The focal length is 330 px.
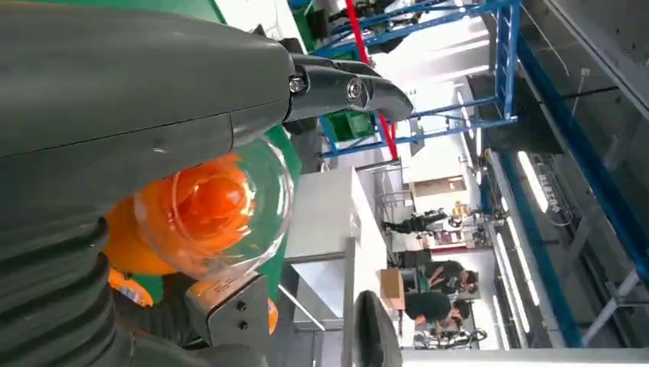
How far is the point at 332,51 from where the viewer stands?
3.08 meters

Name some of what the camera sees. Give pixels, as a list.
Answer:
- clear cap [222, 207]
